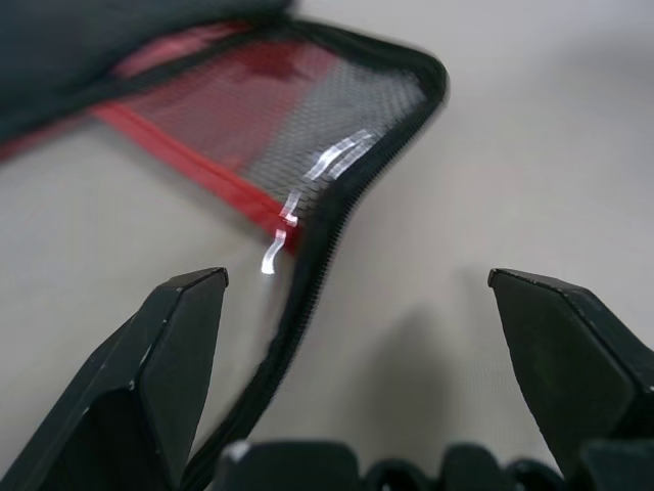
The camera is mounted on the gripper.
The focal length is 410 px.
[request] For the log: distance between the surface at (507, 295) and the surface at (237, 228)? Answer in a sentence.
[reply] Going straight from the surface at (507, 295) to the surface at (237, 228) covers 9.4 cm.
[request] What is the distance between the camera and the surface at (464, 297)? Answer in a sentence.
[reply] The surface at (464, 297) sits 13.1 cm from the camera.
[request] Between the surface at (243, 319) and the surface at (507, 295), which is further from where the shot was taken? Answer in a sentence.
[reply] When the surface at (507, 295) and the surface at (243, 319) are compared by camera distance, the farther is the surface at (243, 319).
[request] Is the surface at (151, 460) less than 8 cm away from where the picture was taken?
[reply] Yes
